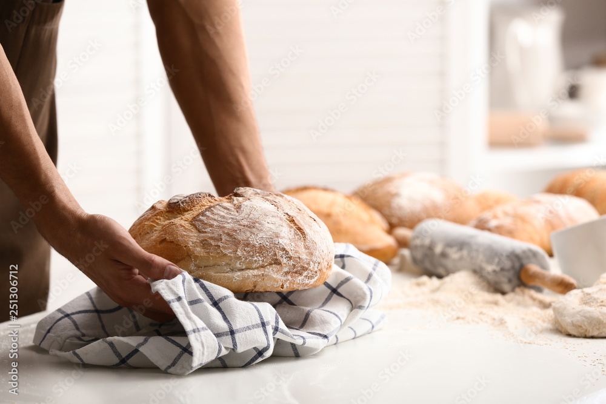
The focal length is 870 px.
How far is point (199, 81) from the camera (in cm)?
122.1
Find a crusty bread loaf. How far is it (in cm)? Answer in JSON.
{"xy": [240, 240], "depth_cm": 96.2}
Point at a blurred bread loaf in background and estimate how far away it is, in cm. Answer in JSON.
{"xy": [536, 217], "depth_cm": 149.7}
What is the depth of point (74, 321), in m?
1.024
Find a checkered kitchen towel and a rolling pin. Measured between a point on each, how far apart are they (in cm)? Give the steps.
Checkered kitchen towel: at (220, 321), depth ≈ 92.2 cm
Rolling pin: at (482, 257), depth ≈ 130.5 cm
Offset in the image plane ≈ 36.0 cm
Depth offset = 130.5 − 92.2 = 38.3 cm
Straight-line distance = √(offset in the image plane² + depth offset²) = √(36.0² + 38.3²) = 52.6 cm
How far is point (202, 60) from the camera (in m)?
1.214
